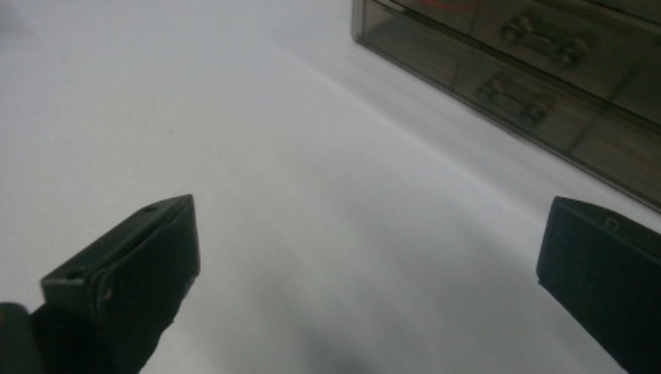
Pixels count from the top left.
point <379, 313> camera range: 0.140 m
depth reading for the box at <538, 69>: 0.164 m
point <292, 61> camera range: 0.236 m
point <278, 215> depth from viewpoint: 0.168 m
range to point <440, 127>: 0.197 m
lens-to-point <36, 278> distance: 0.153 m
